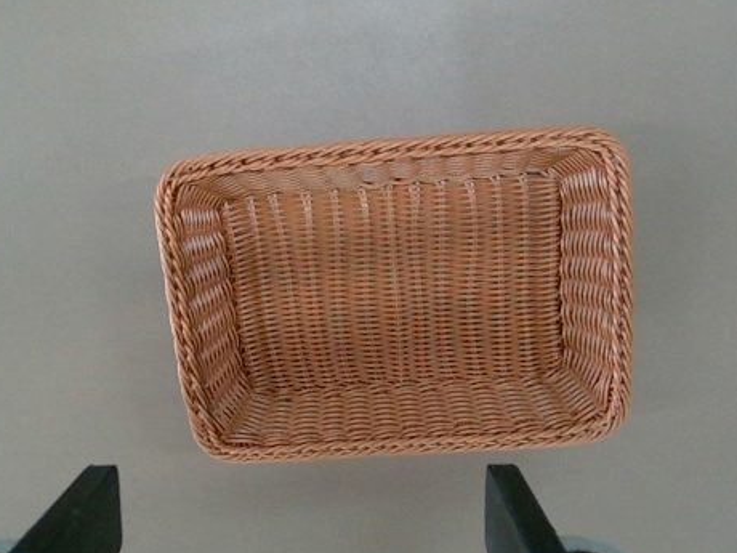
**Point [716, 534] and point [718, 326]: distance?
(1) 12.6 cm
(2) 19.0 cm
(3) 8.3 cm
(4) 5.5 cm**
(2)

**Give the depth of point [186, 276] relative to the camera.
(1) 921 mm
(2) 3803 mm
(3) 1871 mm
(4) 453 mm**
(4)

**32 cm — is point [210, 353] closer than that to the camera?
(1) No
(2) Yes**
(1)

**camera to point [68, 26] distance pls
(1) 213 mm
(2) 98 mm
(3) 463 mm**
(3)

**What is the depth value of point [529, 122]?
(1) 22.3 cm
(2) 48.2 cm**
(2)

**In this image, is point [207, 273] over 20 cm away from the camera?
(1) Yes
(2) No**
(1)

